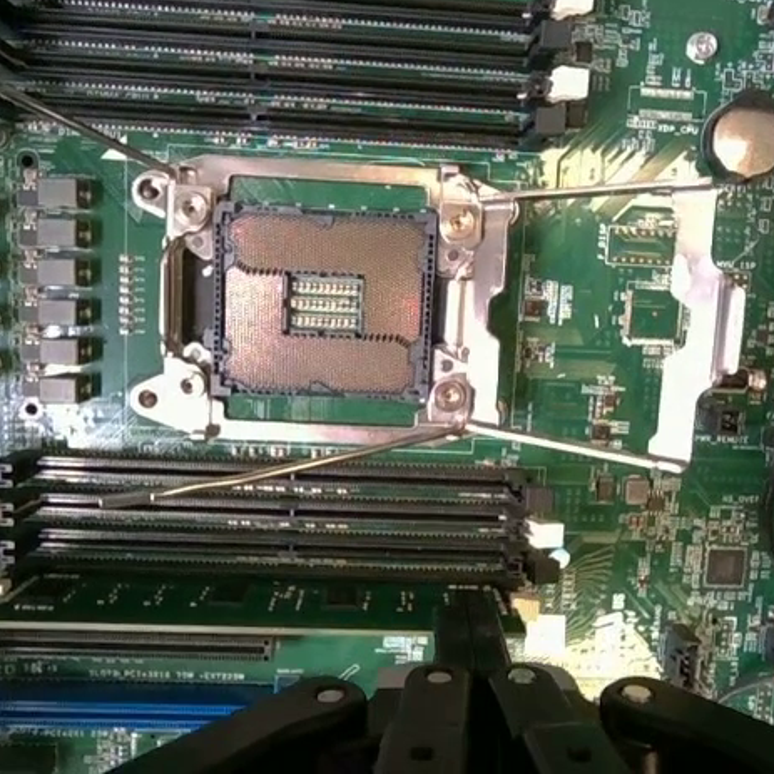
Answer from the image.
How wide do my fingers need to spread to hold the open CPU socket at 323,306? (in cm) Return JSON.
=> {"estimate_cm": 8.6}
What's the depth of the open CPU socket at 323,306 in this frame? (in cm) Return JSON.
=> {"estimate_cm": 18.0}
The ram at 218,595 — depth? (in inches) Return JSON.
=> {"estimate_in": 6.8}
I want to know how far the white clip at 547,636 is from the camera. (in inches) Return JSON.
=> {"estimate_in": 7.7}
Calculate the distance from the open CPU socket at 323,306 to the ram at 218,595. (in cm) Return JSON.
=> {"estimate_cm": 8.2}
